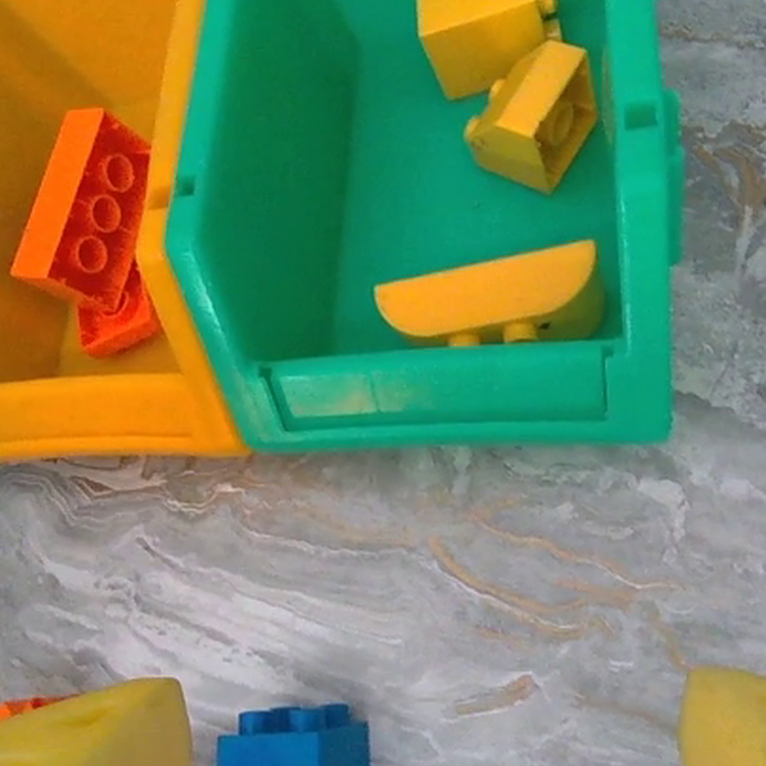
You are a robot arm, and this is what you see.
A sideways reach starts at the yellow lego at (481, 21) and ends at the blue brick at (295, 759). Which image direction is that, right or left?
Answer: Left
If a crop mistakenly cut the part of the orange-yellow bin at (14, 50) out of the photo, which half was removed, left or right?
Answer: Left
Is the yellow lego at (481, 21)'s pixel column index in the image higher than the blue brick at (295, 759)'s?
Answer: Yes
